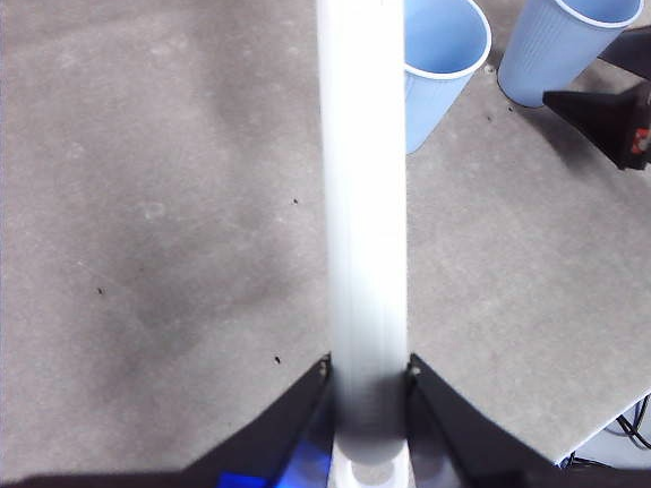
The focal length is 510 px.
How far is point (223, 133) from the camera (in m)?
0.41
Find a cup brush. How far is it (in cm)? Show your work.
Pixel: (362, 199)
Endpoints: (328, 255), (406, 253)
Span in the image = √((406 - 328)² + (255 - 253)²) = 78 px
True span ≈ 1.7 cm
Distance from the camera = focal length · true span / span in the image = 510 · 1.7 / 78 = 11.1 cm
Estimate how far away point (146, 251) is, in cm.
35.8
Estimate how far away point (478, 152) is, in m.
0.44
